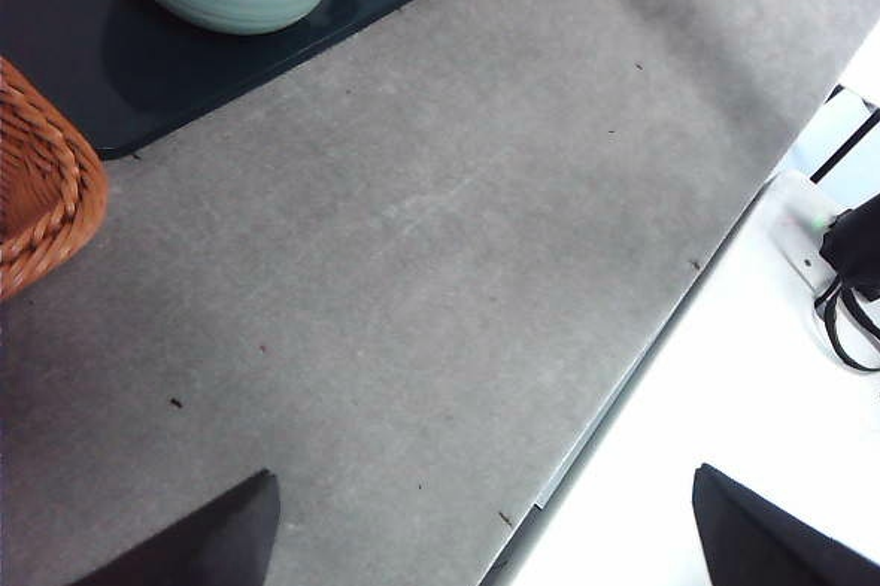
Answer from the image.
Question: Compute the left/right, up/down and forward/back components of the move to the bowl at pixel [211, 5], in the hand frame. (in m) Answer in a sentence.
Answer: For the jaws to reach the bowl at pixel [211, 5], they need to travel 0.129 metres left, 0.098 metres up and 0.239 metres forward.

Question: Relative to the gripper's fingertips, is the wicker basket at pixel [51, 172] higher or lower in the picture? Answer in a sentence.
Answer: In the picture, the wicker basket at pixel [51, 172] appears higher than the gripper's fingertips.

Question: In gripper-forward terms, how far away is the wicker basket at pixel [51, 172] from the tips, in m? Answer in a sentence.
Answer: For the fingertips to be even with the wicker basket, the arm must advance 0.147 metres.

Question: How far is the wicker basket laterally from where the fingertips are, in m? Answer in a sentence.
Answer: The lateral move that lines the hand up with the wicker basket is 0.161 metres left.

